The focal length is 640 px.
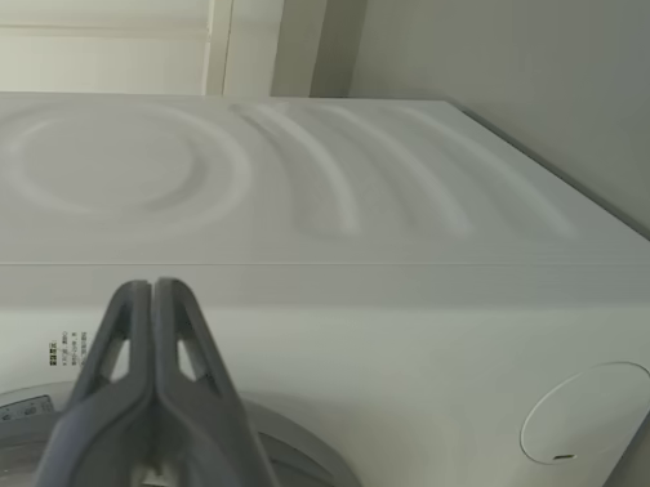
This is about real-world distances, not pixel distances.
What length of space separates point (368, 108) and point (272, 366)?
383mm

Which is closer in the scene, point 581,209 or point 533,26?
point 581,209

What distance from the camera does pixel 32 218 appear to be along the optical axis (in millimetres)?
435

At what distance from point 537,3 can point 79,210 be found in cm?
48.9

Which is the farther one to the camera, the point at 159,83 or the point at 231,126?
the point at 159,83

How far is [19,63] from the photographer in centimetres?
97.5

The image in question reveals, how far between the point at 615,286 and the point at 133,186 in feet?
1.138

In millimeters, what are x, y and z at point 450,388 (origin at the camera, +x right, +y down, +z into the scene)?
(80, 97, 473)

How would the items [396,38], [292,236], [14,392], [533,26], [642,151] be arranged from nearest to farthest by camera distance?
[14,392] < [292,236] < [642,151] < [533,26] < [396,38]

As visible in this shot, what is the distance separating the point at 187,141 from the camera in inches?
22.96

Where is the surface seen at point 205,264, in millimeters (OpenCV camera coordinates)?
(-79, 15, 430)

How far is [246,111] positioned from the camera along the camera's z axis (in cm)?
66.3

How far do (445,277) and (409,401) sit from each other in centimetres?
8.8

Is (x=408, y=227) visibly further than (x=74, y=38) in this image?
No

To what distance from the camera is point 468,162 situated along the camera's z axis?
0.633 m

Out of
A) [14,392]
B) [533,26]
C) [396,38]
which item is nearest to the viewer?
[14,392]

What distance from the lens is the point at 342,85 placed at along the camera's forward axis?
1040 millimetres

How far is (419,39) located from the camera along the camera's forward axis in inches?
34.59

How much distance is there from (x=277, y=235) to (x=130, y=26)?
69.7cm

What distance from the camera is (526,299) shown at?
46.0cm

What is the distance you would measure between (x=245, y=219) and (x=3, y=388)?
214 millimetres

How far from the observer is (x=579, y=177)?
63.7 cm

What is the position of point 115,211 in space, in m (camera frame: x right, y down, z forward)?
(-0.156, -0.023, 0.461)
